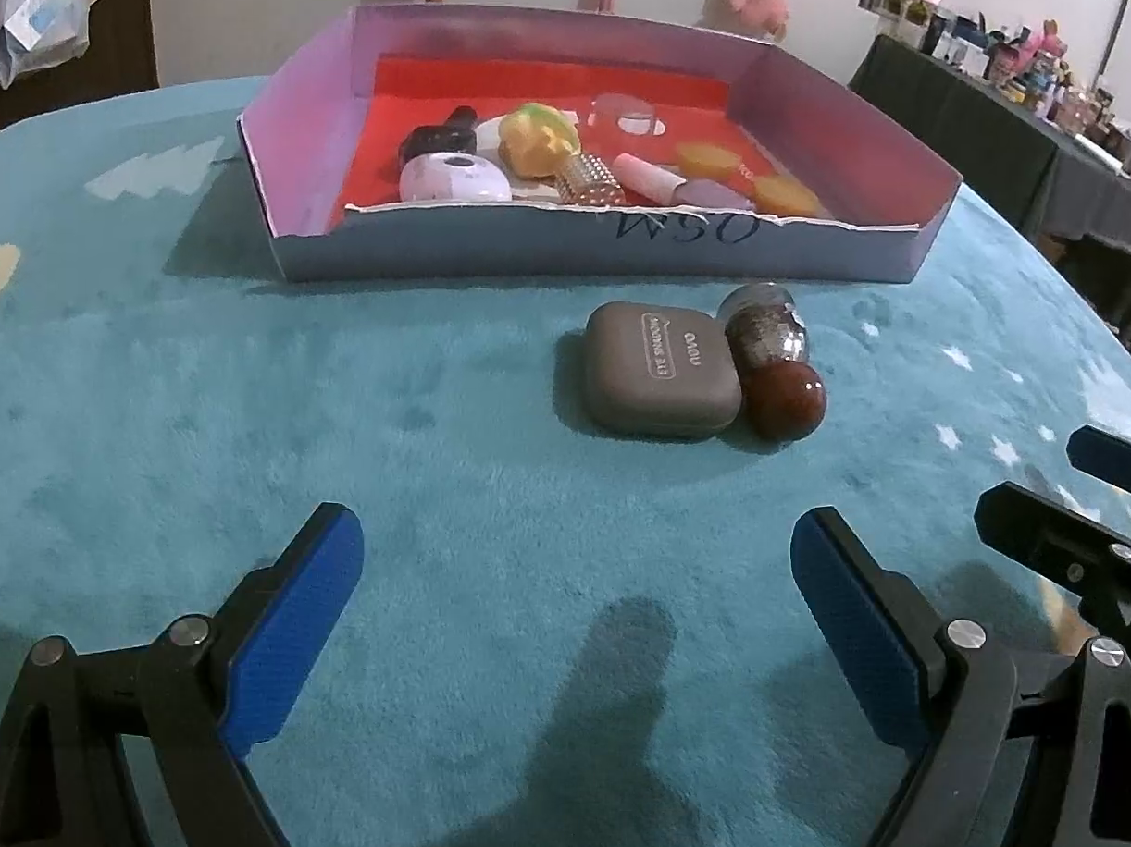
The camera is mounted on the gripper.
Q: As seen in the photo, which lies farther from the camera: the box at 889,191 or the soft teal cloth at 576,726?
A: The box.
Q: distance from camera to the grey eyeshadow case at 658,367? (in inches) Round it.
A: 7 in.
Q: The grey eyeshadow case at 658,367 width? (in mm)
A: 49 mm.
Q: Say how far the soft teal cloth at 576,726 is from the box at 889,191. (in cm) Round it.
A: 31 cm.
